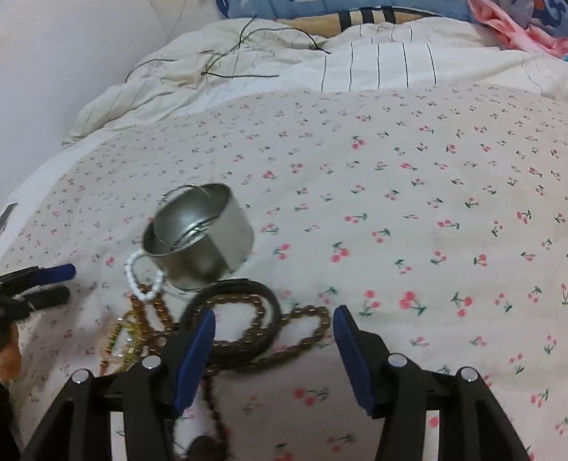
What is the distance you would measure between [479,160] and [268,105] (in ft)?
1.129

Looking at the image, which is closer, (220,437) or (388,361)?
(388,361)

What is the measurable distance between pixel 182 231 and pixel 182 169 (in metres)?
0.156

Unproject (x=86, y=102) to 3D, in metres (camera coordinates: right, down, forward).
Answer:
(-0.651, -0.451, 0.581)

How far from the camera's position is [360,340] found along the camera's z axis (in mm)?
87

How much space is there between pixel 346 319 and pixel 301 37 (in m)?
0.856

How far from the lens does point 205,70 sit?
636 millimetres

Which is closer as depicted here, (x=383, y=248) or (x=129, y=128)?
(x=383, y=248)

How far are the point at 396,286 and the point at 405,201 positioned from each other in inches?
3.27

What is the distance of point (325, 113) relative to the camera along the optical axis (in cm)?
32.7

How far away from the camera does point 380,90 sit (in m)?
0.366

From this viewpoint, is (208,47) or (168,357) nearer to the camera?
(168,357)

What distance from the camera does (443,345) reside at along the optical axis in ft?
0.390

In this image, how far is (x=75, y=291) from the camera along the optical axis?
0.856ft

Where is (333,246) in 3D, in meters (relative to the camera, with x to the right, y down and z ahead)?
(0.039, 0.012, 0.196)

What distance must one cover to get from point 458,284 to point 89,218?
1.685ft

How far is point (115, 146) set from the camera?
500 millimetres

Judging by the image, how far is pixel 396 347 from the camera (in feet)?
0.426

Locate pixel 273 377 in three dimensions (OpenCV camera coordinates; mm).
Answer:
(-6, 90, 138)

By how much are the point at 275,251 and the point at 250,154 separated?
0.554 ft

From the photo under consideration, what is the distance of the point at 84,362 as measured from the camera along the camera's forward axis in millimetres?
182

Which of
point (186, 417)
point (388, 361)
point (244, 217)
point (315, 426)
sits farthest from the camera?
point (244, 217)

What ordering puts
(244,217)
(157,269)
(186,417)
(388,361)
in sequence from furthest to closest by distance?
(157,269)
(244,217)
(186,417)
(388,361)
